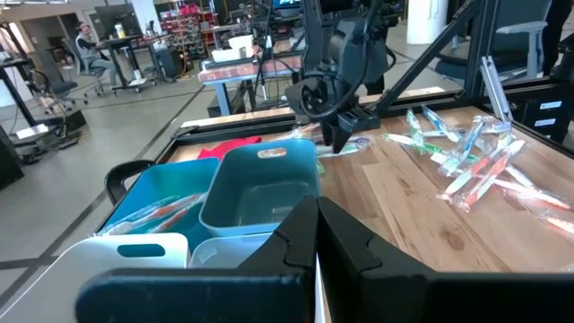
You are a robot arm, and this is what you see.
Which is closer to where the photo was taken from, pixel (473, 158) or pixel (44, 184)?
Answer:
That would be pixel (473, 158).
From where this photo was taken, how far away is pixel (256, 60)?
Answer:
173.2 centimetres, roughly.
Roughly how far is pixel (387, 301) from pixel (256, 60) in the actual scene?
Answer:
~181.4 centimetres
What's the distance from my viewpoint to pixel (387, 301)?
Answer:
The camera is 4.7 centimetres from pixel (387, 301).
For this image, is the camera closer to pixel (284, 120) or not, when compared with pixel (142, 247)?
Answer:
no
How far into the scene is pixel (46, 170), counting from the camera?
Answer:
Maybe 286.5 centimetres.
